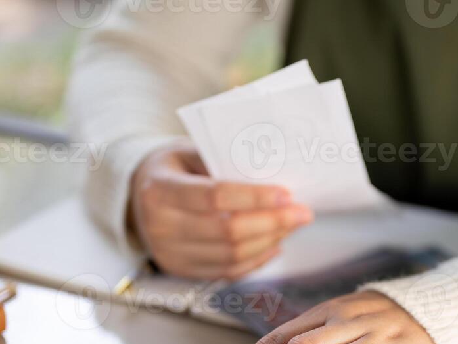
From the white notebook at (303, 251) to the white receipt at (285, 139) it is 5 inches.
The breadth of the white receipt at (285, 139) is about 3 inches.
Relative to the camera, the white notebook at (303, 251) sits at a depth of 34 inches.
